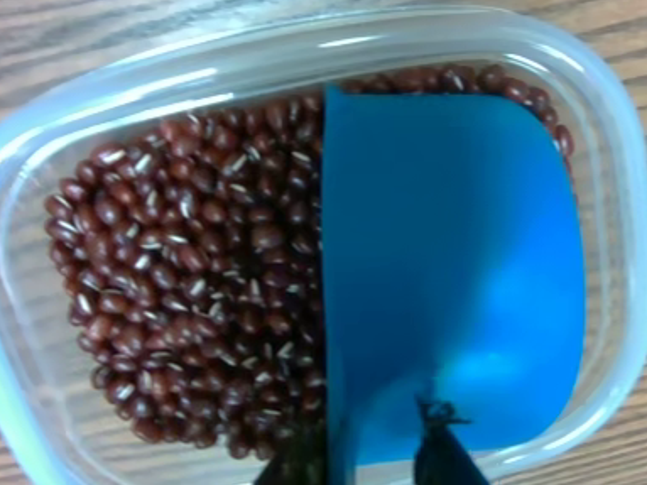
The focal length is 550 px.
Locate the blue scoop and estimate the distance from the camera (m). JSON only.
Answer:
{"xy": [448, 266], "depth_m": 0.098}

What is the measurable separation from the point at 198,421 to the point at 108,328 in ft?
0.12

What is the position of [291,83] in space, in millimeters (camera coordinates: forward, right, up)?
(123, -7, 35)

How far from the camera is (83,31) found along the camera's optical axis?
0.582ft

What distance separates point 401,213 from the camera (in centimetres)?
9.9

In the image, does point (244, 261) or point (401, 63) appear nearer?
point (401, 63)

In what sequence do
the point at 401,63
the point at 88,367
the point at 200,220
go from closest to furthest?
the point at 401,63, the point at 200,220, the point at 88,367

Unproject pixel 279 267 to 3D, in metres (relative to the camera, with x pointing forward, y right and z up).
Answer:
(0.141, -0.011, -0.006)

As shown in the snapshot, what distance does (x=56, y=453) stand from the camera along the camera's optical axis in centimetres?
13.8

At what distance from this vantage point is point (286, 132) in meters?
0.14

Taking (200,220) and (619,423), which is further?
(619,423)

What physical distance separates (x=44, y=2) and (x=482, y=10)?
13.6cm

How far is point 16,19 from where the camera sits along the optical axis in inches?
6.94

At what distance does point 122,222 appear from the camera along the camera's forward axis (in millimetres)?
140

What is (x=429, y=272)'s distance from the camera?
0.10 metres

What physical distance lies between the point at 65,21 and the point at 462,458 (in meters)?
0.17

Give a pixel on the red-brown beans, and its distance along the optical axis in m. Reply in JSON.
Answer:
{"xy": [188, 284], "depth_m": 0.140}

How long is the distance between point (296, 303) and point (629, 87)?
5.54 inches

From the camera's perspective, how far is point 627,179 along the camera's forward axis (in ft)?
0.39
